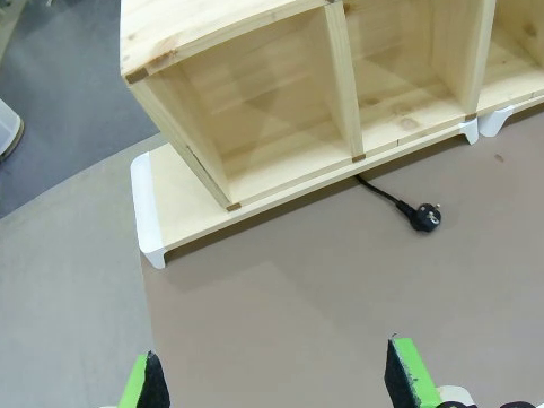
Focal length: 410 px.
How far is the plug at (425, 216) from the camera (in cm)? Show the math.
Real size ≈ 5.3 cm
Endpoints: (404, 215), (440, 218)
Size in pixels = √((440 − 404)² + (218 − 215)²) = 36 px
Distance = focal length × real size / size in pixels = 410 × 5.3 / 36 = 60.4 cm
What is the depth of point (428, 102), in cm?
57.3
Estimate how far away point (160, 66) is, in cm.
34.4
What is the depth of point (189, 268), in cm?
62.8
